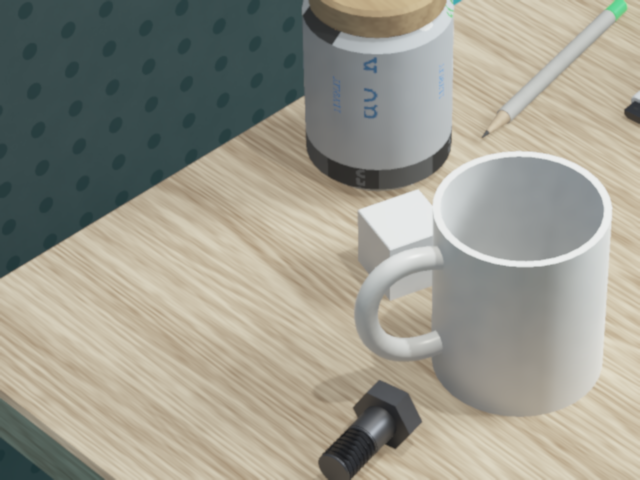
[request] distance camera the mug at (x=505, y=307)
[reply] From the lens, the mug at (x=505, y=307) is about 1.15 m away.
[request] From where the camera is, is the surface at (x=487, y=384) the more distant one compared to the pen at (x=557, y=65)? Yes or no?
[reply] no
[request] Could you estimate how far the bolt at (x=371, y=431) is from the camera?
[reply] Looking through the camera, the bolt at (x=371, y=431) is about 1.15 m away.
